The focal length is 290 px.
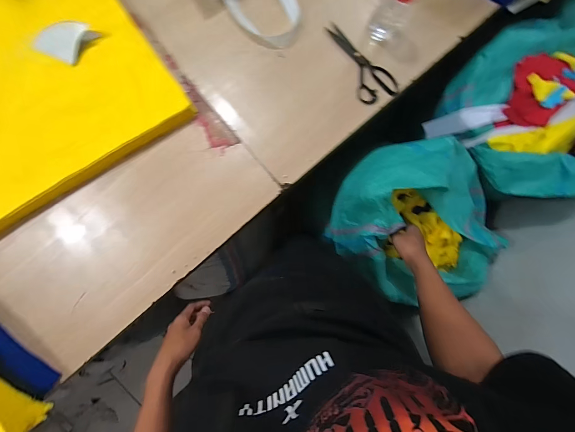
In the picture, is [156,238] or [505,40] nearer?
[156,238]

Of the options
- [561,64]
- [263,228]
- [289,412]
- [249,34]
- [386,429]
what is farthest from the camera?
[263,228]

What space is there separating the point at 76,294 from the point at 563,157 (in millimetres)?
1140

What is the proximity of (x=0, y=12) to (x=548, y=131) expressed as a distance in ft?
4.081

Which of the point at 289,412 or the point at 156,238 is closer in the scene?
the point at 289,412

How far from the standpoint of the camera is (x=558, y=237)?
0.782m

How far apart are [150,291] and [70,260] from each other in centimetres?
17.0

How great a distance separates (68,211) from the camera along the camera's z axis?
0.582 meters

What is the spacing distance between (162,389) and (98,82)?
1.928 feet

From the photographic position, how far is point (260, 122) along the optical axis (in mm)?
661

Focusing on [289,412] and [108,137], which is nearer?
[289,412]

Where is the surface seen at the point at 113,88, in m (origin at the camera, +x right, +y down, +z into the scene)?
(-0.353, -0.258, 0.580)

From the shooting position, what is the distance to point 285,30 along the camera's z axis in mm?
650

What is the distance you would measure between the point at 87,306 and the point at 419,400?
0.631 meters

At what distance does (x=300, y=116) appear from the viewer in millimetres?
677

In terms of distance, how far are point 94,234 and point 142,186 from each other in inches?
5.34

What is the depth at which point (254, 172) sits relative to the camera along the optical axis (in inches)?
25.30

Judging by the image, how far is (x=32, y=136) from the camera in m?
0.563

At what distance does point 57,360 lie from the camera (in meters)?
0.571

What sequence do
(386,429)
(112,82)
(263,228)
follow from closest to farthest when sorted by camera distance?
1. (386,429)
2. (112,82)
3. (263,228)

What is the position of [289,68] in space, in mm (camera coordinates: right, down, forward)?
(4, -343, 663)

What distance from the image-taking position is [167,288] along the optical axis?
608 mm

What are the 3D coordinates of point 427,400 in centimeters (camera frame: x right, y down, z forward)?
(10.7, 14.1, 21.8)
